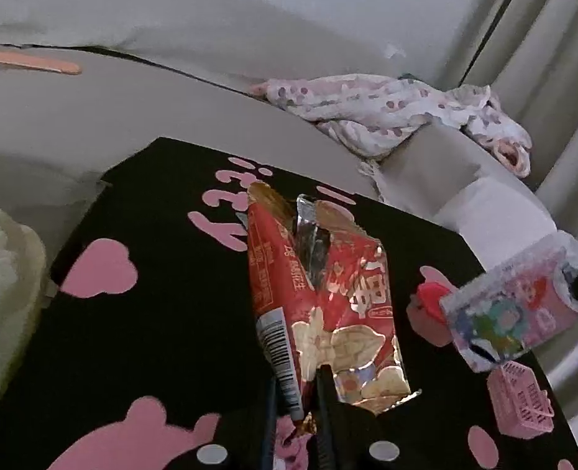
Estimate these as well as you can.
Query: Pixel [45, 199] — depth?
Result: The camera is 502 millimetres from pixel [45, 199].
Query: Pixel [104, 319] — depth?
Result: The camera is 244 millimetres from pixel [104, 319].
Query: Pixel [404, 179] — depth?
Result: The camera is 883 millimetres from pixel [404, 179].
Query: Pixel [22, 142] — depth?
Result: The camera is 471 millimetres from pixel [22, 142].
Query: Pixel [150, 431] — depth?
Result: The camera is 191 millimetres from pixel [150, 431].
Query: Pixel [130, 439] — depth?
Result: The camera is 181 millimetres from pixel [130, 439].
